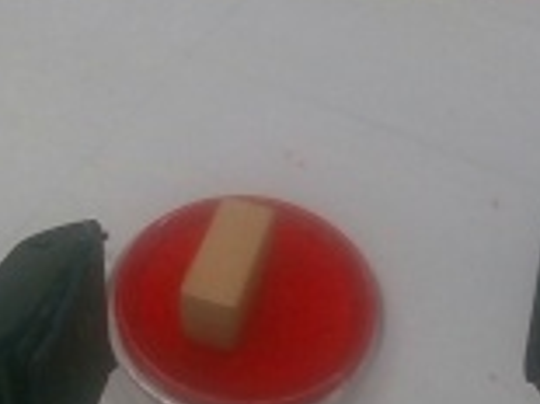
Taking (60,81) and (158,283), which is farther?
(60,81)

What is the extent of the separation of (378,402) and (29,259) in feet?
0.48

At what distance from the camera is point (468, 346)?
0.752 feet

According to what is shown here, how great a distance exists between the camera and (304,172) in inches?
10.78

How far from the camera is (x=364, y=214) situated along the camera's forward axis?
262 mm

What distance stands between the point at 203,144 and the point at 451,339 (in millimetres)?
113

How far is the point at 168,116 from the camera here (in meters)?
0.29

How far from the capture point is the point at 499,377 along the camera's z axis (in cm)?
22.3

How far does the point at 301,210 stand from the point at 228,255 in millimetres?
48

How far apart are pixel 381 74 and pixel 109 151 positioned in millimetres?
116

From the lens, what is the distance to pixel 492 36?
34.0 centimetres

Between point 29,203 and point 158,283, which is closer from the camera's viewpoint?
point 158,283

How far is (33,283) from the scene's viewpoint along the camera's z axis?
82mm

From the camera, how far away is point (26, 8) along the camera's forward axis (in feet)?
1.07

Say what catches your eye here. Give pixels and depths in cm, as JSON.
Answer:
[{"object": "small tan wooden block", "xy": [221, 269], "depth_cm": 19.3}, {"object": "round red dish", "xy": [245, 311], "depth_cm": 19.5}]

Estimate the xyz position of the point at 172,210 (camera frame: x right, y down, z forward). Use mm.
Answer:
(-33, 3, 257)

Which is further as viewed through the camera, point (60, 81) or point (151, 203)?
point (60, 81)

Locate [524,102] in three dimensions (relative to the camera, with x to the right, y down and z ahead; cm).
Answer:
(10.3, -4.0, 31.1)
